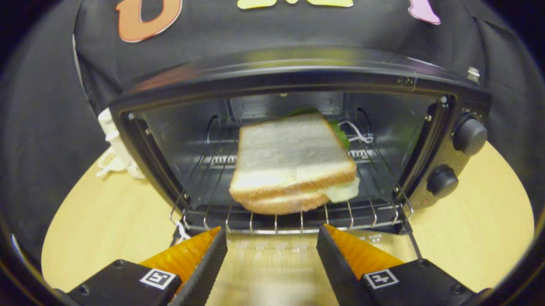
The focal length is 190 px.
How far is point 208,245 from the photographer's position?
113 millimetres

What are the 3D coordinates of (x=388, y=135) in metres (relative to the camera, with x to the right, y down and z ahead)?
(0.136, -0.024, 0.196)

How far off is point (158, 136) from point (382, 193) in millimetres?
262

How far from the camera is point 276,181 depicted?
141mm

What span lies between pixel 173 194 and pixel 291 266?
6.53 inches

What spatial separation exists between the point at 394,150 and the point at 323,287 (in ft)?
0.608

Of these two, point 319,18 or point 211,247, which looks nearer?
point 211,247

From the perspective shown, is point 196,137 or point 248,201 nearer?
point 248,201

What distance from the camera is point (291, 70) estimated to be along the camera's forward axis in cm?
9.9

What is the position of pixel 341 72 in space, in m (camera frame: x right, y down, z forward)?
(0.039, -0.053, 0.096)

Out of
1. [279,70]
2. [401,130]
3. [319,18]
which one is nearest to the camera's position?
[279,70]

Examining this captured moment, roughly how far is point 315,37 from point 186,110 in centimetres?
43.1

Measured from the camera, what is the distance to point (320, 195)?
0.142m

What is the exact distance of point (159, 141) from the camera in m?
0.176

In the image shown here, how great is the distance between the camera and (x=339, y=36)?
0.422 m

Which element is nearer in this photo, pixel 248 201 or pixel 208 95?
pixel 208 95

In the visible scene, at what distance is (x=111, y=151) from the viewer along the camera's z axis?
0.378 meters

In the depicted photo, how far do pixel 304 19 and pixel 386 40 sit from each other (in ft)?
0.857

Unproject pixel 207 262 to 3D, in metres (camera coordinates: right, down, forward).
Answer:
(-0.039, 0.075, 0.092)

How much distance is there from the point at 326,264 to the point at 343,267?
0.032 meters

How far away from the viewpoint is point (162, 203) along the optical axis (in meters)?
0.261

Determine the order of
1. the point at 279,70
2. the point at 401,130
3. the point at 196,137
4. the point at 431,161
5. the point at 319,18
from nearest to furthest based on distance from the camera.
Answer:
the point at 279,70, the point at 431,161, the point at 401,130, the point at 196,137, the point at 319,18

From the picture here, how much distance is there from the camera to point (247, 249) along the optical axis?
190mm
